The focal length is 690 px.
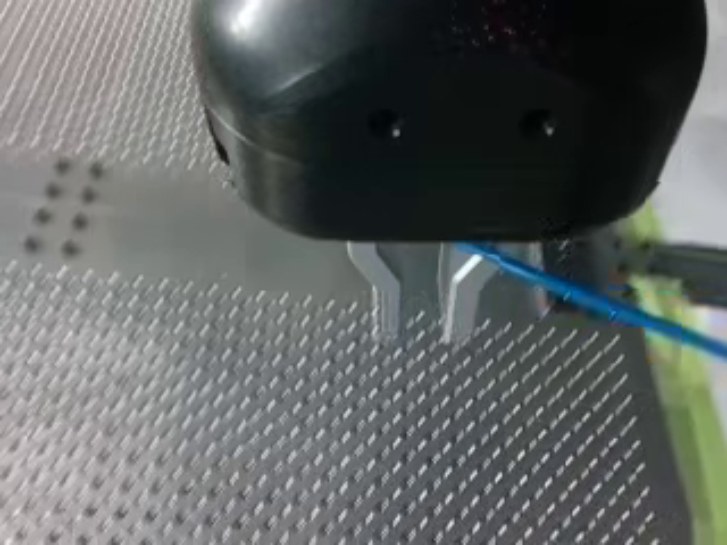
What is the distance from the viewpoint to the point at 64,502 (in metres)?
0.471

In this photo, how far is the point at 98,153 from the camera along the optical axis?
2.125ft

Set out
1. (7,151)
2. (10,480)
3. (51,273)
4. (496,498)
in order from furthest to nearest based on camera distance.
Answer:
1. (7,151)
2. (51,273)
3. (496,498)
4. (10,480)

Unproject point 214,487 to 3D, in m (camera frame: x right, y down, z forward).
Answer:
(-0.107, 0.154, 0.492)

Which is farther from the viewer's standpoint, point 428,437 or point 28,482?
point 428,437

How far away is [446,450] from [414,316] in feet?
0.399

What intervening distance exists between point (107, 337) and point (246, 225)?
15.7cm

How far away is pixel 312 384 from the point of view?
1.798ft

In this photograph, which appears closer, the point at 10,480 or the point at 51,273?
the point at 10,480

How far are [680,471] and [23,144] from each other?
0.638 metres

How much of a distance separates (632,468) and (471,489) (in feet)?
0.453

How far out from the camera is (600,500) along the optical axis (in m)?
0.531

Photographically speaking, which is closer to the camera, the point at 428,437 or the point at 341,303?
the point at 428,437

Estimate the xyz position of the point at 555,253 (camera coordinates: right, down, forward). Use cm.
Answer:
(18.4, -1.8, 66.1)

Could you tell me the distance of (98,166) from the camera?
63.8 cm

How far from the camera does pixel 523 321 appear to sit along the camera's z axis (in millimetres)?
616

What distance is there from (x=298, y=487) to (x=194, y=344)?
14.3 cm

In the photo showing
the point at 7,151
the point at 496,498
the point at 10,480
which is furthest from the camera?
the point at 7,151

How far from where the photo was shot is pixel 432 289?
0.620 m

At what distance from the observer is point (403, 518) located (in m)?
0.499

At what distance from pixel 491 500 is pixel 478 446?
0.141 ft

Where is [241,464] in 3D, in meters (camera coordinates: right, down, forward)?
(-0.089, 0.141, 0.504)

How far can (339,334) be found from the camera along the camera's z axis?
0.578 m
